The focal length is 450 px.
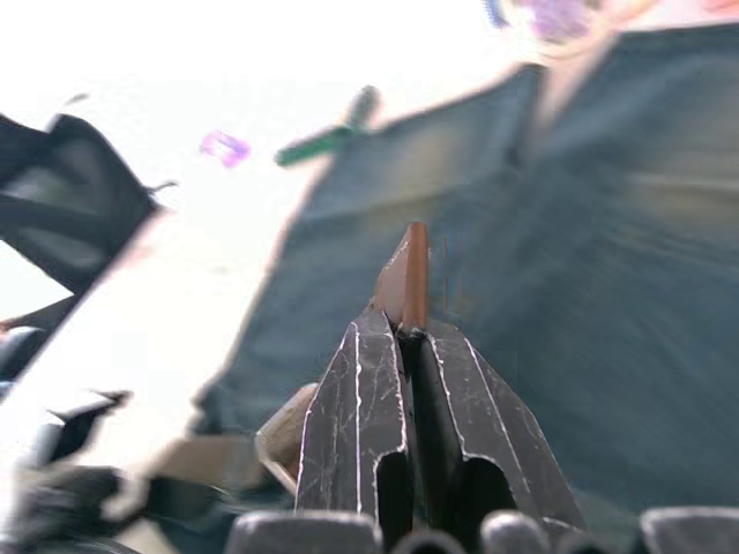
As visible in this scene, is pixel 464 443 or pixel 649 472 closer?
pixel 464 443

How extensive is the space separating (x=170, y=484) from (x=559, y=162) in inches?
13.66

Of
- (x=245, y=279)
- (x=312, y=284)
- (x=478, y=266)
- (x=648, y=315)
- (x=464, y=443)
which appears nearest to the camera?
(x=464, y=443)

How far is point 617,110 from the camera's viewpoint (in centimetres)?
33.5

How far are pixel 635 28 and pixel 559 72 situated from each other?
68 mm

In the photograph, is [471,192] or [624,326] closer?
[624,326]

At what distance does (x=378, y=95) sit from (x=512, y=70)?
236 millimetres

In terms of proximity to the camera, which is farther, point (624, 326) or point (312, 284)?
point (312, 284)

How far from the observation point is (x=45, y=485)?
24.9 cm

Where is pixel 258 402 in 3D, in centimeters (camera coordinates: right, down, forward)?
(-8.9, 9.8, 34.7)

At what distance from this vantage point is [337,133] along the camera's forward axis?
59.7 cm

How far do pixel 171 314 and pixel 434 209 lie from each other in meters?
0.35

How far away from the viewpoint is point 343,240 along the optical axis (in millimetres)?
437

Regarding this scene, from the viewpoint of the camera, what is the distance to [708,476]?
0.18 metres

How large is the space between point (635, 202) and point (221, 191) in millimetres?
634

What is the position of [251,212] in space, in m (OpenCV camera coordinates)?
(-0.168, -0.086, 0.619)

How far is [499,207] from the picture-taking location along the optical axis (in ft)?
1.09

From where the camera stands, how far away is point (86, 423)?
0.27 metres

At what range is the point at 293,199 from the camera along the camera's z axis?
1.885ft

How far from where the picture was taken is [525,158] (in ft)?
1.14

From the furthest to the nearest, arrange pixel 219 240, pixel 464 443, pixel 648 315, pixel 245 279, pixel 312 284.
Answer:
pixel 219 240, pixel 245 279, pixel 312 284, pixel 648 315, pixel 464 443

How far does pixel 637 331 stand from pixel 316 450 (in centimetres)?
22.1

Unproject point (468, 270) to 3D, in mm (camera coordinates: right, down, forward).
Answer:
(66, -4, 314)
